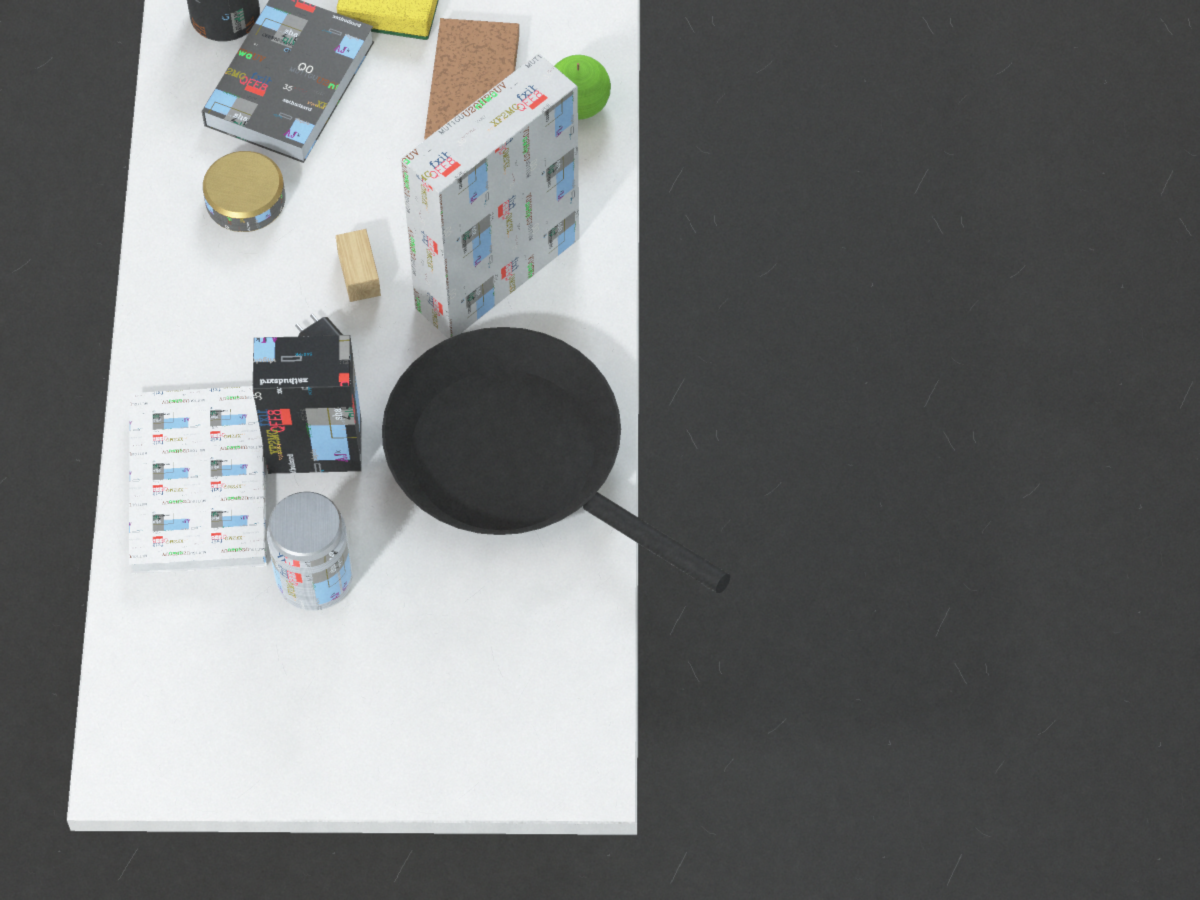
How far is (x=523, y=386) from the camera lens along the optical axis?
3333 millimetres

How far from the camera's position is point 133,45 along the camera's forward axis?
14.106 feet

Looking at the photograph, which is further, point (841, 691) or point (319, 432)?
point (841, 691)

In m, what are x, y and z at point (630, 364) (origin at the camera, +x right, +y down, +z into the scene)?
(0.031, -0.088, 3.351)

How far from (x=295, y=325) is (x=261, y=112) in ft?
0.858

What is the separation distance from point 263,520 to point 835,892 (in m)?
0.883

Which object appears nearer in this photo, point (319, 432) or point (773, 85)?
point (319, 432)

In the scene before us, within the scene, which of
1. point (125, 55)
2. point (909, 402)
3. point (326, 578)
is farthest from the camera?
point (125, 55)

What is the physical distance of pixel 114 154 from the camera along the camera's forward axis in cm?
421.5

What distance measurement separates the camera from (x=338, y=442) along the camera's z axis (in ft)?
10.617

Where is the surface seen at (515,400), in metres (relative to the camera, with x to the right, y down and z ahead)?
(-0.086, -0.051, 3.325)

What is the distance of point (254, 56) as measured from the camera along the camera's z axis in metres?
3.506

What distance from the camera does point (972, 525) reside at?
3.947 meters

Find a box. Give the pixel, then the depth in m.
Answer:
(307,403), 3.167 m

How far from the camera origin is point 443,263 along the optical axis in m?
3.236

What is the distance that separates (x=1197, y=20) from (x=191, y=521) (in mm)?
1734

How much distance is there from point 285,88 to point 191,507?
510 millimetres

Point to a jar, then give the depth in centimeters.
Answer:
(309, 551), 311.2 centimeters

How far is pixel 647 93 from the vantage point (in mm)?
4260
